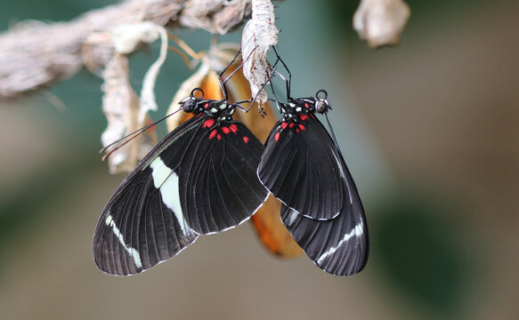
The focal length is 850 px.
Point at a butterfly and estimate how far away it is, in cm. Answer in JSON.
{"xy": [182, 189], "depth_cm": 19.1}
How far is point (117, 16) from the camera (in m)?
0.222
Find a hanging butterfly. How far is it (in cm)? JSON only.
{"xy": [314, 188], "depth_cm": 18.6}
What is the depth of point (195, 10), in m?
0.197
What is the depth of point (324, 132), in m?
0.189
